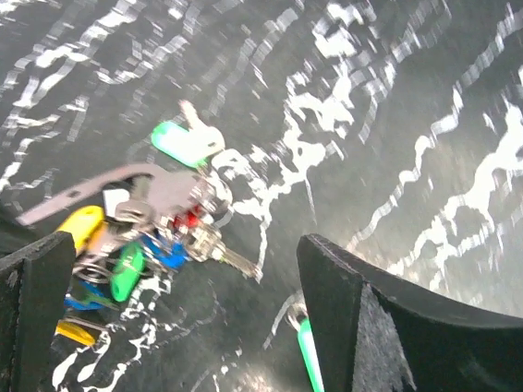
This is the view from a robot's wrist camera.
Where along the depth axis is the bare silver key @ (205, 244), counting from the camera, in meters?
0.264

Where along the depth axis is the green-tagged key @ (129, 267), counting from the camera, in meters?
0.261

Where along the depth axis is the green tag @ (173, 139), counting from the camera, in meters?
0.296

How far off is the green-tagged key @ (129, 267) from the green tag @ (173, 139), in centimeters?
9.8

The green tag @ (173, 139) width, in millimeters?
23

